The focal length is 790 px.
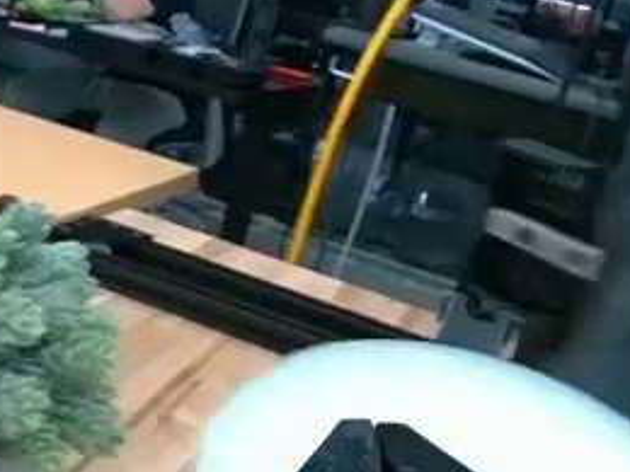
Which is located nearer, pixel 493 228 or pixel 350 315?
pixel 493 228

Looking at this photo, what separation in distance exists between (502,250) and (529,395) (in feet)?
0.365

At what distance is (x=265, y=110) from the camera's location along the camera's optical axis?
6.702ft

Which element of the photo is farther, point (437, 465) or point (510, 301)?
point (510, 301)

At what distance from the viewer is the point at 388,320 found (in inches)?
24.64

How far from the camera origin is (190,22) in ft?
7.113

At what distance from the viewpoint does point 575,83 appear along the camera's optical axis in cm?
85.6

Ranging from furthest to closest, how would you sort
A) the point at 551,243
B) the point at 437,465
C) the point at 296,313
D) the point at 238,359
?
the point at 296,313 → the point at 238,359 → the point at 551,243 → the point at 437,465

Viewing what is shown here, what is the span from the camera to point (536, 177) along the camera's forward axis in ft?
0.860

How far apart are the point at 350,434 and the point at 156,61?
1947 millimetres

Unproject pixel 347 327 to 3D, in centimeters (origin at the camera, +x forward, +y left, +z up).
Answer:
(57.2, -2.3, -6.8)

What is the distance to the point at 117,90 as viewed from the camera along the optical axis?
2605mm

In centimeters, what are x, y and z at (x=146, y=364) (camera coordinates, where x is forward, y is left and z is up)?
(47.9, 10.5, -8.0)

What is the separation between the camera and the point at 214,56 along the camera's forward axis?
1981 millimetres

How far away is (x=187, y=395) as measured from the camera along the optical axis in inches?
18.00

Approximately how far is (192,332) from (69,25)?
1642 millimetres

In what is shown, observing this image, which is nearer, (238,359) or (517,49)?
(238,359)

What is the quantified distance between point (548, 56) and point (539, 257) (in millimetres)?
685

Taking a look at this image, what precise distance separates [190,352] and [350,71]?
1.669ft

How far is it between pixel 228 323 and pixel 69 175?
35.7 cm

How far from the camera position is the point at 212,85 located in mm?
1967

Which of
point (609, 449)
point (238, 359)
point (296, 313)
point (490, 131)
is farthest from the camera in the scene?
point (490, 131)

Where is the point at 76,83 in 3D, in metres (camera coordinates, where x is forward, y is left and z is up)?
(2.589, 0.782, 0.493)
